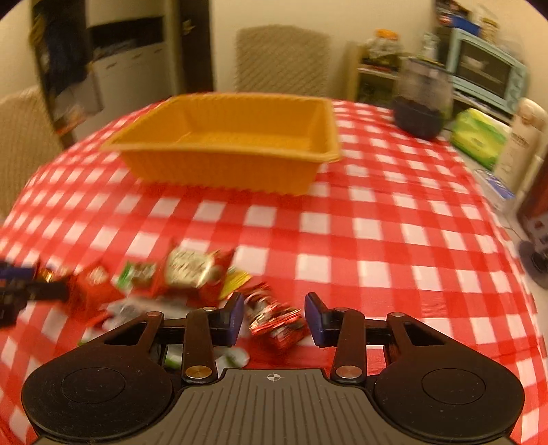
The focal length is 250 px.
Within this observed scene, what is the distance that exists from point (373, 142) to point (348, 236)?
238 mm

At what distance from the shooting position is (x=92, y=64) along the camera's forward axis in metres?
1.353

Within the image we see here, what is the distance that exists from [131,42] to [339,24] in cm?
225.6

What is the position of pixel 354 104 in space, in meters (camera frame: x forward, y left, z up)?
(0.536, -0.195, 0.319)

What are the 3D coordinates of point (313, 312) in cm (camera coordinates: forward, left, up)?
(10.9, -1.8, -3.3)

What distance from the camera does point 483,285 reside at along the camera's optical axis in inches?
7.61

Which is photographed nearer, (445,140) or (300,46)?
(445,140)

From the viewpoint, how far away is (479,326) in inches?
6.45

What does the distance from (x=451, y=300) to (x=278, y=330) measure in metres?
0.161

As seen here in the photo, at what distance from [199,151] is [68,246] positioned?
18.7 centimetres

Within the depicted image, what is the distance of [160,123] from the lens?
33.8cm

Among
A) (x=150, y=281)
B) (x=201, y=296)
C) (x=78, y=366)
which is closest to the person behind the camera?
(x=78, y=366)

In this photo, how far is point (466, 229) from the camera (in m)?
0.247

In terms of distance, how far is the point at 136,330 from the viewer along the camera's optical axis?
0.077 meters

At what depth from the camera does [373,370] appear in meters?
0.148

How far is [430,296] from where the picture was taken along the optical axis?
19.0 cm

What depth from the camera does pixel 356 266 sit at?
214 mm

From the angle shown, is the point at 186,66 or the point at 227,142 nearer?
the point at 227,142

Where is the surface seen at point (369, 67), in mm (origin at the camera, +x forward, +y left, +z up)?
(815, -385, 683)

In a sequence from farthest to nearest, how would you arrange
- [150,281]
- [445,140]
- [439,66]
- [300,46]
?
[300,46] → [445,140] → [439,66] → [150,281]

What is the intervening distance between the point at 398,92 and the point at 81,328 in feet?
1.997

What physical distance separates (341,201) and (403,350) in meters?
0.227
